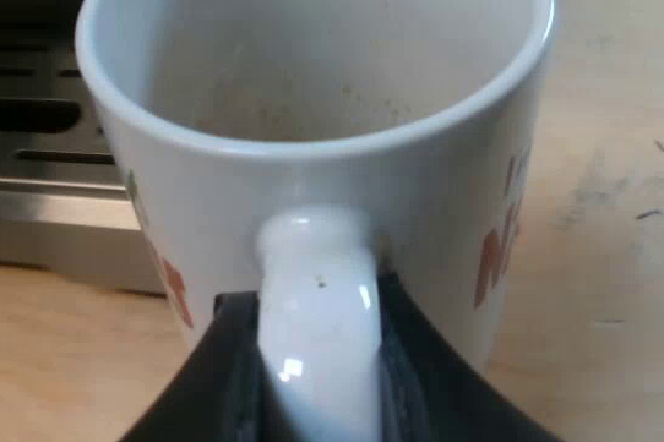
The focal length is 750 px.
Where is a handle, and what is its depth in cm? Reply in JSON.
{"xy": [320, 325], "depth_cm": 9.6}
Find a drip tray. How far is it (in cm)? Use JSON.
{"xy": [10, 175], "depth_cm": 31.4}
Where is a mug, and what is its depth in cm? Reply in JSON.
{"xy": [311, 59], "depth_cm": 18.3}
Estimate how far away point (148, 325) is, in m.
0.32
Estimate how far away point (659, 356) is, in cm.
27.3
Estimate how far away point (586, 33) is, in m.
0.38
